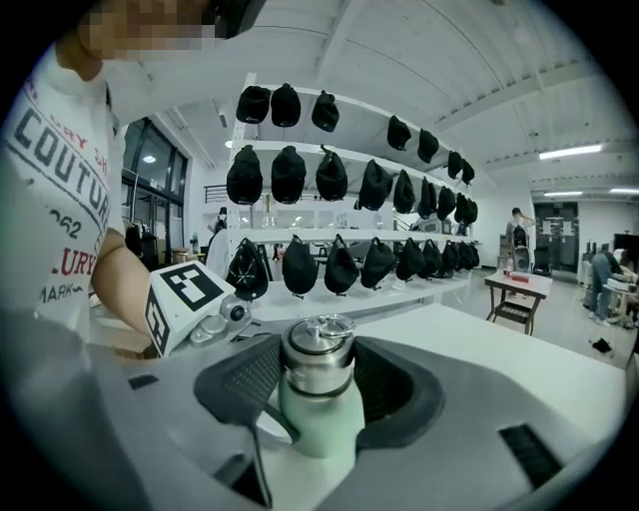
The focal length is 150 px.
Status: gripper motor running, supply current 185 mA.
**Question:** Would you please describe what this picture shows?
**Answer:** A gripper with dark textured fingers is around a pale green bottle with a metal top on a white table, with a person at the left and shelves of black bag-like items behind.

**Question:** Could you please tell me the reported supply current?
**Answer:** The reported supply current is 185 mA.

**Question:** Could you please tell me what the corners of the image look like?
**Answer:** Dark, with fisheye vignetting

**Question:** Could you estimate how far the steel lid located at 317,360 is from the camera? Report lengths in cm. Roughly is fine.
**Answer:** Roughly 9cm from the viewpoint.

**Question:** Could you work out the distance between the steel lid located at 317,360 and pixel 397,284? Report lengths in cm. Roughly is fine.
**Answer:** About 108cm, straight-line.

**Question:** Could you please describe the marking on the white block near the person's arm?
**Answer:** It has black-and-white square fiducial-style markers on its faces.

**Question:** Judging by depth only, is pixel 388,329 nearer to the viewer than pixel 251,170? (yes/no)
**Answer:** yes

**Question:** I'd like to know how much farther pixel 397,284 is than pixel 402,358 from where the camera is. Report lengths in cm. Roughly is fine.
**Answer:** Estimated 94cm.

